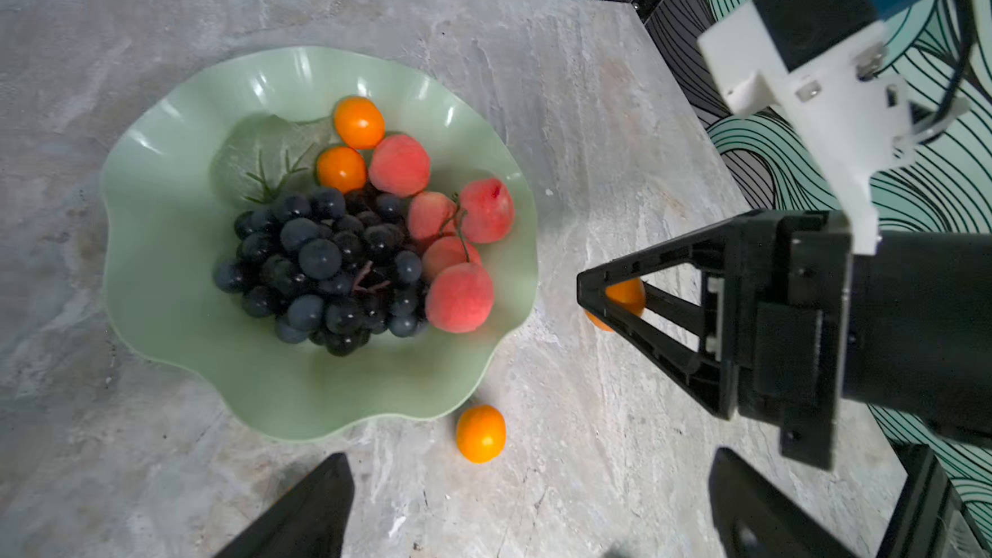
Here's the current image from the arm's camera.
Relative to the hand, does the pale green fruit bowl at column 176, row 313 fall on the left or right?
left

Find the distance between the pale green fruit bowl and the camera. Answer in metres. Leave out the unit.
0.177

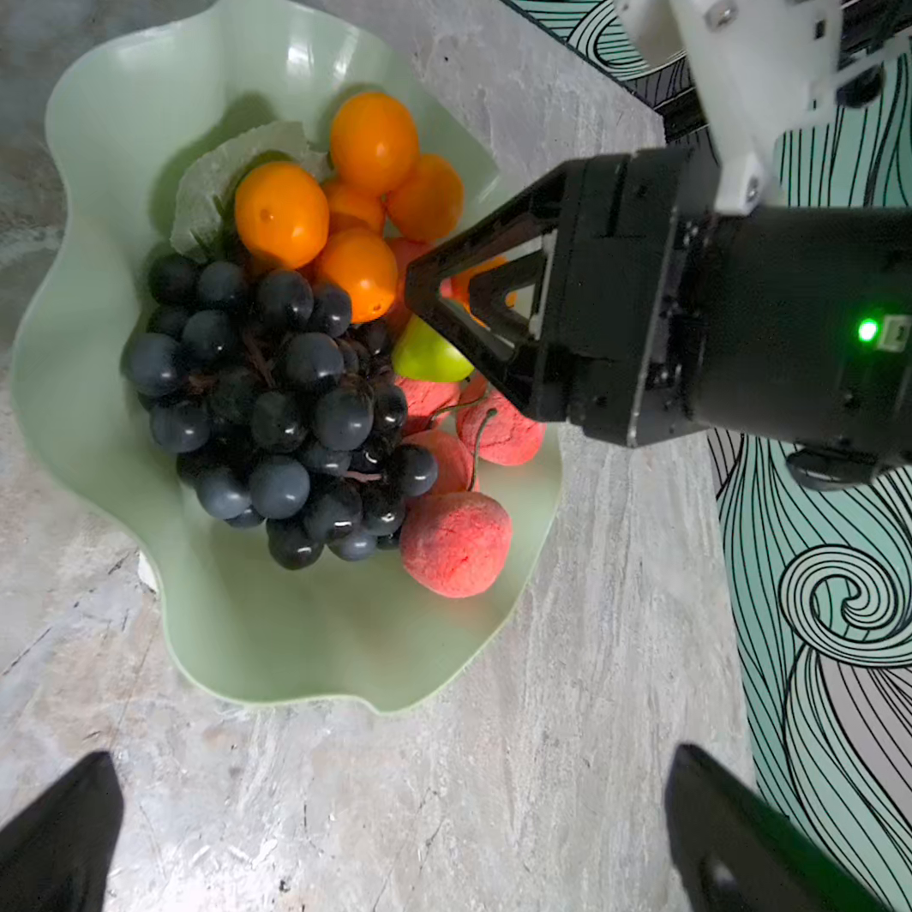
Relative to the hand, does the peaches at column 453, row 544 fall on the left or right?
right

Find the distance between the peaches at column 453, row 544 and the camera. Answer in metres. Leave out the unit.
0.203

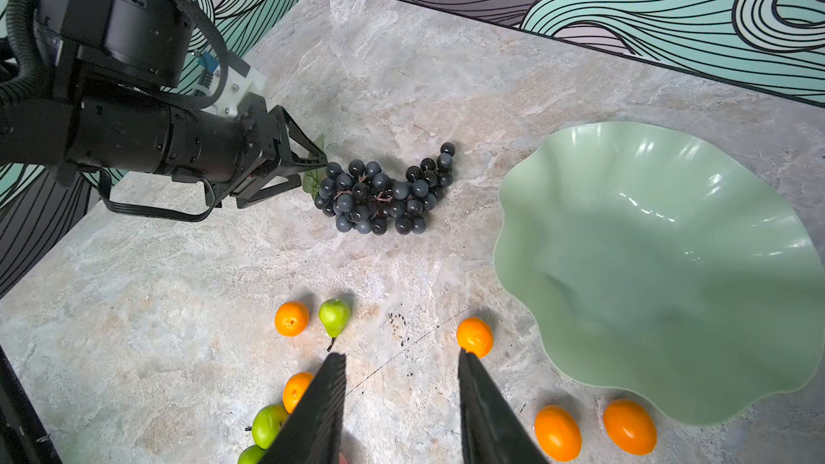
Relative to the hand, does the glossy mint-green wavy bowl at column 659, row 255 fall on the left or right?
right

Find the distance between the glossy mint-green wavy bowl and the camera. Answer in metres. Leave out the unit.
0.297

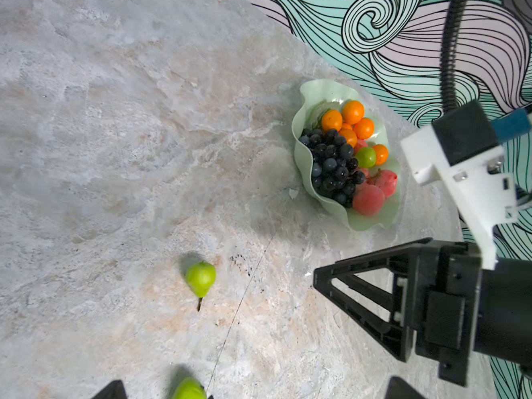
Relative to the hand, does the mint fruit bowl at column 307, row 93 fall on the left or right?
right

Find the distance between the mint fruit bowl at column 307, row 93 and the camera. Answer in metres. Leave out the unit.
0.385

